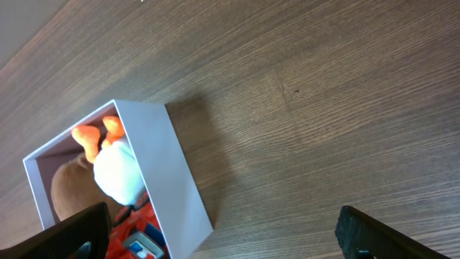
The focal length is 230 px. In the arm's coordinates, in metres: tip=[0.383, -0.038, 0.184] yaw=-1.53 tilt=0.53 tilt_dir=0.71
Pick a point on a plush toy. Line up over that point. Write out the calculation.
Plush toy: pixel (117, 171)
Going straight down, the gripper lands at: (284, 154)
Gap right in the picture ≈ -0.191 m
Gap up in the picture ≈ -0.023 m
Picture right, in the arm's axes = (cos(yaw), sin(yaw)) = (cos(-1.53), sin(-1.53)) = (0.041, -0.999)
Picture up, in the arm's axes = (-sin(yaw), cos(yaw)) = (0.999, 0.041)
Move = gap right × picture right + gap up × picture up = -0.191 × (0.041, -0.999) + (-0.023) × (0.999, 0.041) = (-0.031, 0.190) m
Goal = tip + move = (0.383, -0.038) + (-0.031, 0.190) = (0.352, 0.152) m
Distance to move = √((-0.031)² + 0.190²) = 0.193 m
Lined up to begin with (within 0.02 m)? 0.193 ≥ 0.02, so no
